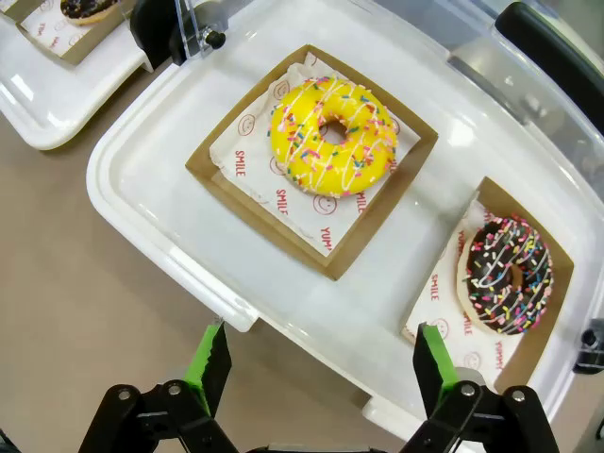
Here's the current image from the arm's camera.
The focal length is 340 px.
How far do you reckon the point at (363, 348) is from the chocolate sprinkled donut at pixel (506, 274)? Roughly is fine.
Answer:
Roughly 12 centimetres in a straight line.
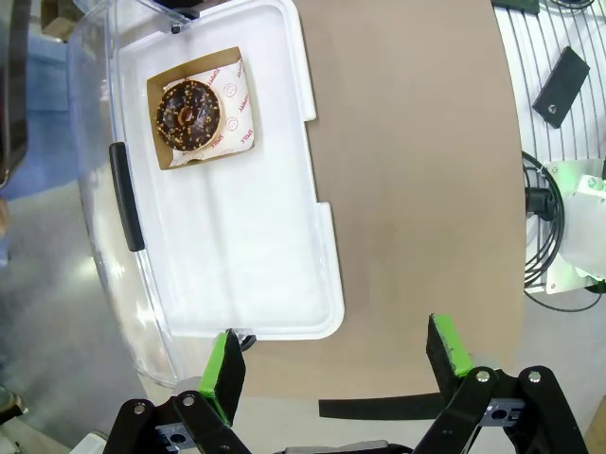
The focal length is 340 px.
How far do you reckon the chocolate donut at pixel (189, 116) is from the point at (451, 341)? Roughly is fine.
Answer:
Roughly 40 centimetres in a straight line.
